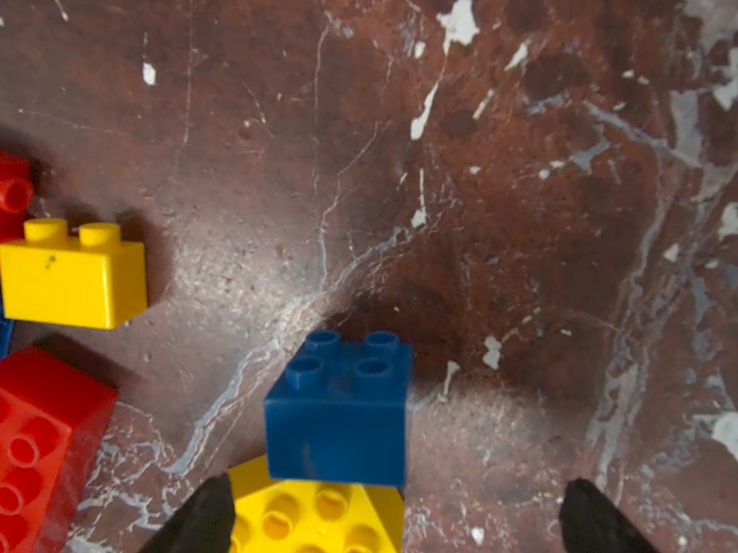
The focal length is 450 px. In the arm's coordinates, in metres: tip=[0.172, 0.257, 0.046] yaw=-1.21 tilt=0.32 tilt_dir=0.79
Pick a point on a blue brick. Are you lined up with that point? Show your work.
Blue brick: at (339, 413)
Where the gripper would land: (390, 473)
Error right in the picture ≈ -0.011 m
Error up in the picture ≈ 0.013 m
Picture right, in the arm's axes = (cos(yaw), sin(yaw)) = (cos(-1.21), sin(-1.21)) = (0.353, -0.936)
Picture up, in the arm's axes = (-sin(yaw), cos(yaw)) = (0.936, 0.353)
Move = error right × picture right + error up × picture up = -0.011 × (0.353, -0.936) + 0.013 × (0.936, 0.353) = (0.008, 0.015) m
Target = tip + move = (0.172, 0.257) + (0.008, 0.015) = (0.180, 0.272) m
Distance to move = √(0.008² + 0.015²) = 0.017 m
Lined up (within 0.02 m)? 0.017 < 0.02, so yes
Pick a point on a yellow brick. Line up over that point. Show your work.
Yellow brick: at (314, 537)
Where the gripper would land: (390, 473)
Error right in the picture ≈ -0.022 m
Error up in the picture ≈ -0.028 m
Picture right, in the arm's axes = (cos(yaw), sin(yaw)) = (cos(-1.21), sin(-1.21)) = (0.353, -0.936)
Picture up, in the arm's axes = (-sin(yaw), cos(yaw)) = (0.936, 0.353)
Move = error right × picture right + error up × picture up = -0.022 × (0.353, -0.936) + (-0.028) × (0.936, 0.353) = (-0.034, 0.011) m
Target = tip + move = (0.172, 0.257) + (-0.034, 0.011) = (0.138, 0.268) m
Distance to move = √((-0.034)² + 0.011²) = 0.036 m
Lined up to begin with (within 0.02 m)? 0.036 ≥ 0.02, so no
